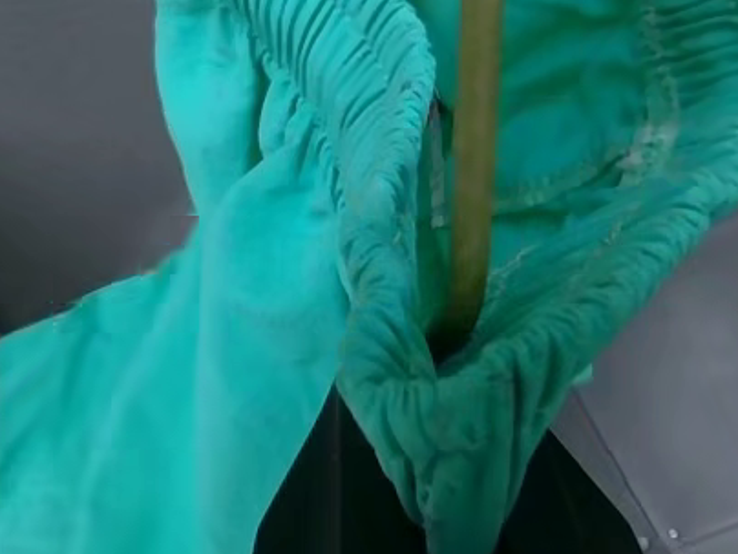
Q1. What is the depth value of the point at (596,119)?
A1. 10.8 centimetres or so.

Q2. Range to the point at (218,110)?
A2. About 13.1 centimetres.

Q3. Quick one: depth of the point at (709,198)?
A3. That's 7.6 centimetres.

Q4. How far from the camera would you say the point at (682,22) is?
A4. 9.9 centimetres, roughly.

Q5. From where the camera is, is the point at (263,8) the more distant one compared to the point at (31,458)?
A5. no

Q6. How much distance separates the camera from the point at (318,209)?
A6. Roughly 11.8 centimetres from the viewpoint.

